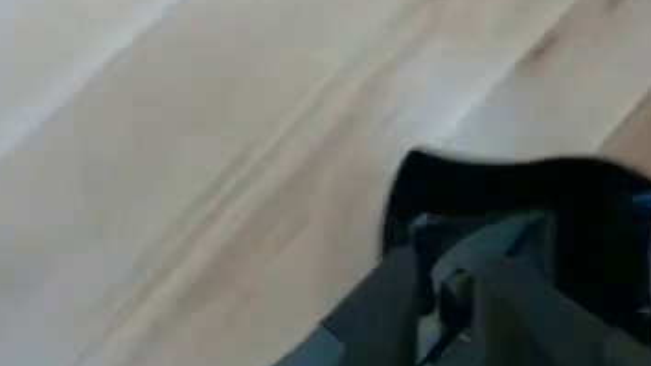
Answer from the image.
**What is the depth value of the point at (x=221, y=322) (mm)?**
189

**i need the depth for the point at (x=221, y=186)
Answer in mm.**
190

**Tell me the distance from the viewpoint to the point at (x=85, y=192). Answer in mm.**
186

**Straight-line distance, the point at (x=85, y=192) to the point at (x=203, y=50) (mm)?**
55

